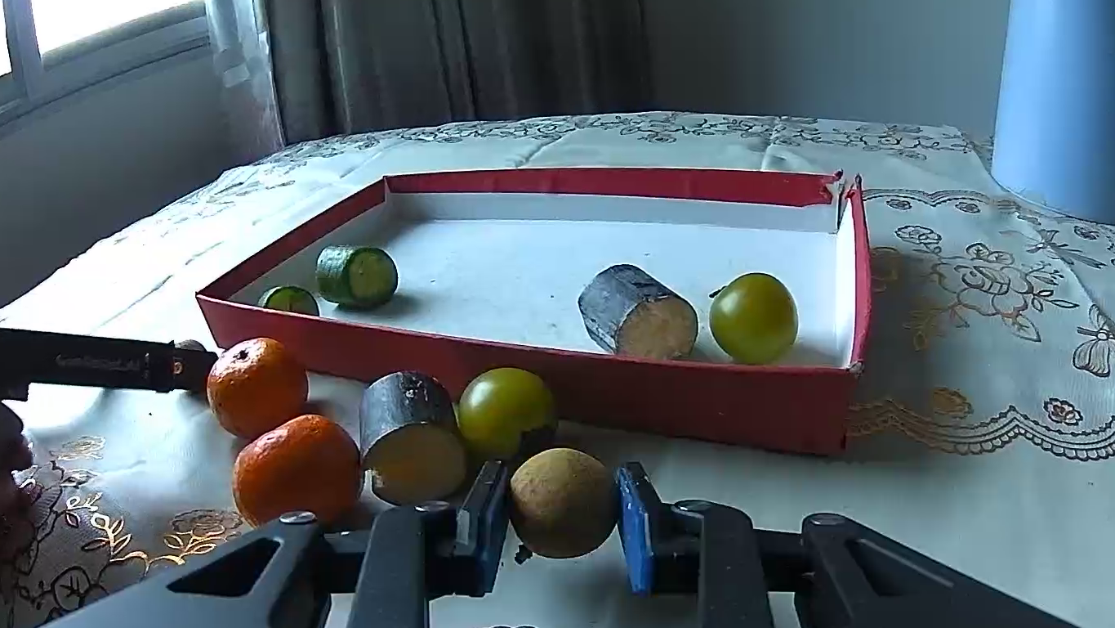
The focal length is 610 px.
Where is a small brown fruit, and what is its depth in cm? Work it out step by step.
Position in the image: (564, 500)
Edge pixels: (563, 448), (563, 558)
Apparent size = 558 - 448 = 110 px
True size ≈ 2.3 cm
Distance = focal length × true size / apparent size = 610 × 2.3 / 110 = 12.8 cm
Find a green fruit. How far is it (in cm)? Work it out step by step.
Position in the image: (755, 316)
Edge pixels: (728, 284), (781, 355)
Apparent size = √((781 - 728)² + (355 - 284)²) = 89 px
True size ≈ 3.4 cm
Distance = focal length × true size / apparent size = 610 × 3.4 / 89 = 23.3 cm
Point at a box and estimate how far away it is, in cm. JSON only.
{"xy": [496, 253], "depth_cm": 35.6}
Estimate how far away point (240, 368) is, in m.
0.22
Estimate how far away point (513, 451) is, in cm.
18.8
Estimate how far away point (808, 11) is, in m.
1.02
